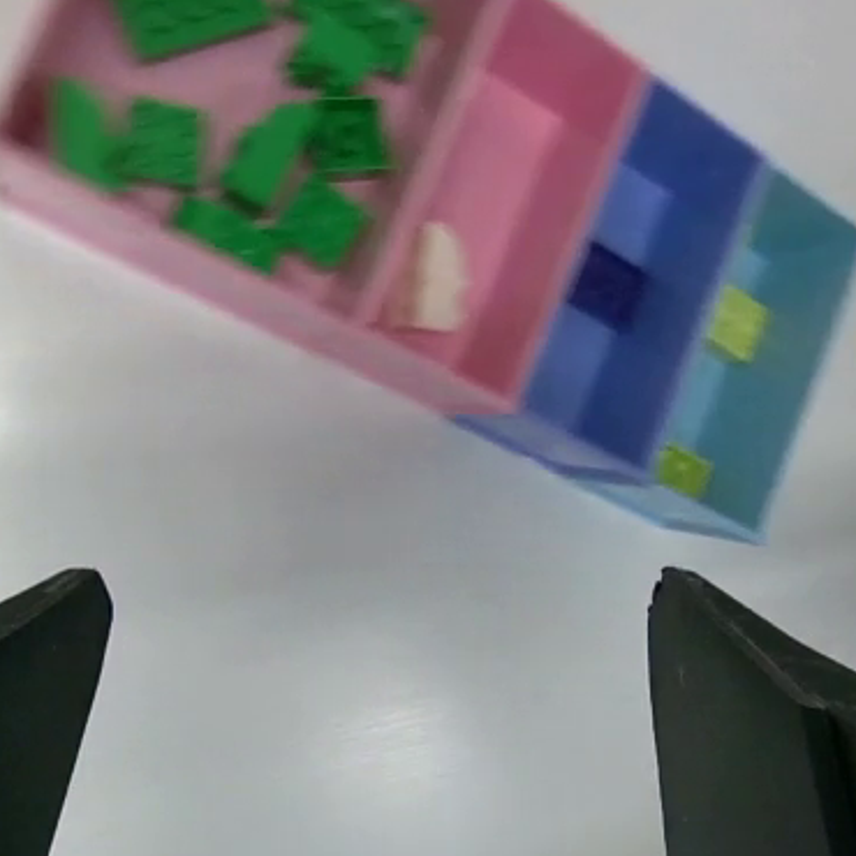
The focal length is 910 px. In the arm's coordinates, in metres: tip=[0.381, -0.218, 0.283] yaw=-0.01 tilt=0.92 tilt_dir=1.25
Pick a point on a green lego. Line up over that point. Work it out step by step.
Green lego: at (204, 1)
Where the gripper would land: (137, 520)
Offset right in the picture ≈ 0.022 m
Offset up in the picture ≈ 0.219 m
Picture right, in the arm's axes = (cos(yaw), sin(yaw)) = (cos(-0.01), sin(-0.01)) = (1.000, -0.010)
Picture up, in the arm's axes = (-sin(yaw), cos(yaw)) = (0.010, 1.000)
Move = offset right × picture right + offset up × picture up = 0.022 × (1.000, -0.010) + 0.219 × (0.010, 1.000) = (0.024, 0.219) m
Goal = tip + move = (0.381, -0.218) + (0.024, 0.219) = (0.405, 0.001) m
Distance to move = √(0.024² + 0.219²) = 0.220 m
Already lined up (within 0.02 m)? 0.220 ≥ 0.02, so no
